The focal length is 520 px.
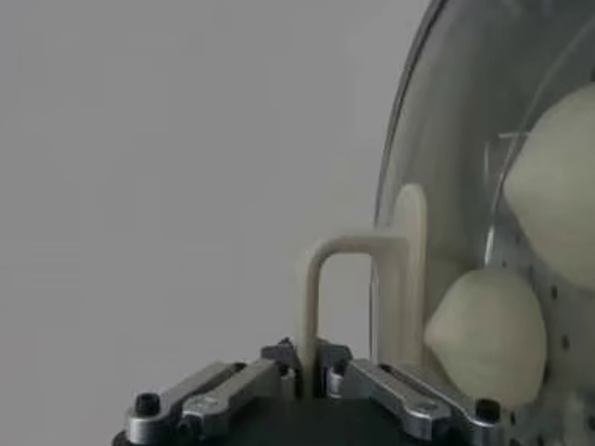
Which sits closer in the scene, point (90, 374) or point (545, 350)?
point (545, 350)

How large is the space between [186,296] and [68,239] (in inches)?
4.78

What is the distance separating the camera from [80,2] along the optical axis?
17.96 inches

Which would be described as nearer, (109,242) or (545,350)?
(545,350)

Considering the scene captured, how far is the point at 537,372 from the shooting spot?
0.262 meters

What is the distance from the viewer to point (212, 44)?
47.2cm

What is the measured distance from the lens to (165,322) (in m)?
0.489

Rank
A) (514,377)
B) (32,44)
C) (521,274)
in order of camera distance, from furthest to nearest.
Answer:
(32,44)
(521,274)
(514,377)

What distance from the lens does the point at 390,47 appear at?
484 millimetres

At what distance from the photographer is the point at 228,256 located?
1.612ft

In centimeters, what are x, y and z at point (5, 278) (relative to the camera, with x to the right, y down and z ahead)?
(-27.2, 5.2, 47.0)

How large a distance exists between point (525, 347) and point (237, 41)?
357mm

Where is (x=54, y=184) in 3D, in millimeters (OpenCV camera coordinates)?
(-225, -36, 470)

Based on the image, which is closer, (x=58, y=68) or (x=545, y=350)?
(x=545, y=350)

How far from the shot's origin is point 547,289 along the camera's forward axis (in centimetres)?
27.1

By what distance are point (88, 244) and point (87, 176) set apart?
6.3 centimetres

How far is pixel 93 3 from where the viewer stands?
45.7cm

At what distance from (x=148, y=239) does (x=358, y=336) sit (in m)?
0.224

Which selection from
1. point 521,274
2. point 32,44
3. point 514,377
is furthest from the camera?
point 32,44

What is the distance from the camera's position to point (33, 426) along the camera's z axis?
0.481 metres

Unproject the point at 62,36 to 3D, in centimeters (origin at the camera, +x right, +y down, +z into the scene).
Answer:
(-21.3, -16.8, 45.7)

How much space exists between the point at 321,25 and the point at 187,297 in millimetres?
284

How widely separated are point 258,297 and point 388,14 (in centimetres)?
29.3
